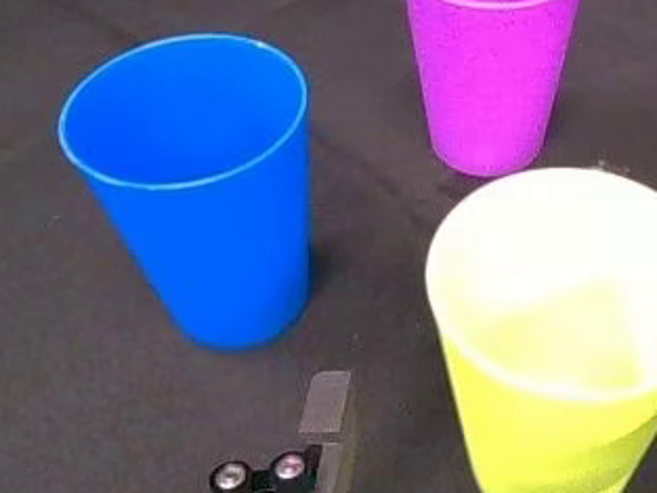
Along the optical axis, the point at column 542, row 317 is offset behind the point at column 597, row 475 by 0.029m.
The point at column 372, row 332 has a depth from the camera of 0.268m.
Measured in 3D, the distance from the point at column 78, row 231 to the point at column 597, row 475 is 0.203m.
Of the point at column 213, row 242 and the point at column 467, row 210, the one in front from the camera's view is the point at column 467, row 210.
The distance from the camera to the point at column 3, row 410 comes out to 0.265m.
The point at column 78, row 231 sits 0.312m from the camera.
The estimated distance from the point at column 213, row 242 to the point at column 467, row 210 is 0.070m.
